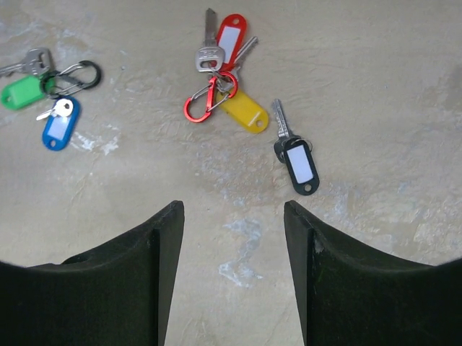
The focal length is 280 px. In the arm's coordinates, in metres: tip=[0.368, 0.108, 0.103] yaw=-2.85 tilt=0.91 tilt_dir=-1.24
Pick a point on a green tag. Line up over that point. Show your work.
Green tag: at (23, 91)
Where the gripper would land: (240, 197)
Offset right in the picture ≈ -0.184 m
Offset up in the picture ≈ 0.091 m
Picture right, in the arm's axes = (cos(yaw), sin(yaw)) = (cos(-2.85), sin(-2.85)) = (-0.958, -0.287)
Picture up, in the arm's axes = (-sin(yaw), cos(yaw)) = (0.287, -0.958)
Move = offset right · picture right + offset up · picture up = -0.184 · (-0.958, -0.287) + 0.091 · (0.287, -0.958) = (0.202, -0.034) m
Target = tip + move = (0.368, 0.108) + (0.202, -0.034) = (0.570, 0.074) m
Length of the move = √(0.202² + (-0.034)²) = 0.205 m
Lined up already (within 0.02 m)? 0.205 ≥ 0.02, so no
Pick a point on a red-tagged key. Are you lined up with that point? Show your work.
Red-tagged key: at (232, 32)
Where the gripper would land: (240, 197)
Offset right in the picture ≈ -0.005 m
Offset up in the picture ≈ 0.135 m
Picture right, in the arm's axes = (cos(yaw), sin(yaw)) = (cos(-2.85), sin(-2.85)) = (-0.958, -0.287)
Picture up, in the arm's axes = (-sin(yaw), cos(yaw)) = (0.287, -0.958)
Move = offset right · picture right + offset up · picture up = -0.005 · (-0.958, -0.287) + 0.135 · (0.287, -0.958) = (0.044, -0.128) m
Target = tip + move = (0.368, 0.108) + (0.044, -0.128) = (0.412, -0.020) m
Length of the move = √(0.044² + (-0.128)²) = 0.135 m
Lined up (within 0.02 m)? 0.135 ≥ 0.02, so no
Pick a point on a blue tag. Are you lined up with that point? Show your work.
Blue tag: at (56, 135)
Where the gripper would land: (240, 197)
Offset right in the picture ≈ -0.157 m
Offset up in the picture ≈ 0.054 m
Picture right, in the arm's axes = (cos(yaw), sin(yaw)) = (cos(-2.85), sin(-2.85)) = (-0.958, -0.287)
Picture up, in the arm's axes = (-sin(yaw), cos(yaw)) = (0.287, -0.958)
Move = offset right · picture right + offset up · picture up = -0.157 · (-0.958, -0.287) + 0.054 · (0.287, -0.958) = (0.166, -0.007) m
Target = tip + move = (0.368, 0.108) + (0.166, -0.007) = (0.534, 0.101) m
Length of the move = √(0.166² + (-0.007)²) = 0.166 m
Lined up (within 0.02 m)? 0.166 ≥ 0.02, so no
